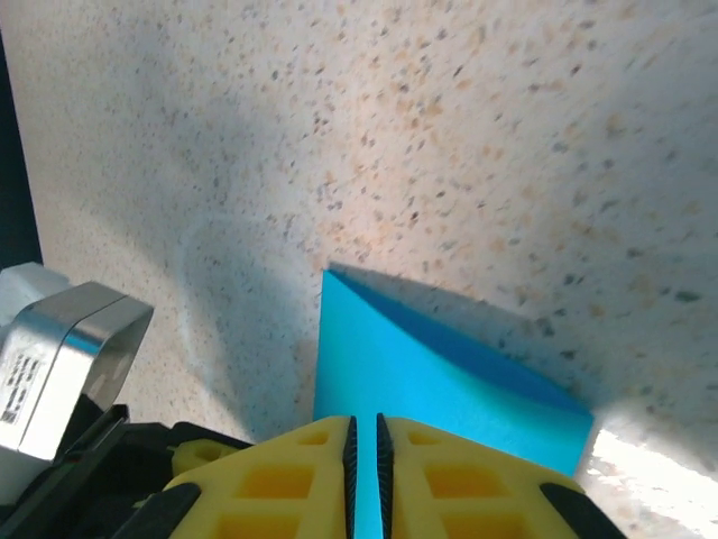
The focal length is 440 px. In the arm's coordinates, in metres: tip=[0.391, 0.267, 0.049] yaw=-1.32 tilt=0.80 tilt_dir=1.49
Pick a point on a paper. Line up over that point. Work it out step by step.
Paper: pixel (426, 371)
Where the gripper would land: (461, 380)
Gap right in the picture ≈ -0.012 m
Gap up in the picture ≈ -0.001 m
Picture right, in the arm's axes = (cos(yaw), sin(yaw)) = (cos(-1.32), sin(-1.32)) = (0.248, -0.969)
Picture up, in the arm's axes = (-sin(yaw), cos(yaw)) = (0.969, 0.248)
Move = gap right · picture right + gap up · picture up = -0.012 · (0.248, -0.969) + (-0.001) · (0.969, 0.248) = (-0.004, 0.011) m
Goal = tip + move = (0.391, 0.267) + (-0.004, 0.011) = (0.387, 0.278) m
Distance to move = √((-0.004)² + 0.011²) = 0.012 m
Already lined up (within 0.02 m)? 0.012 < 0.02, so yes
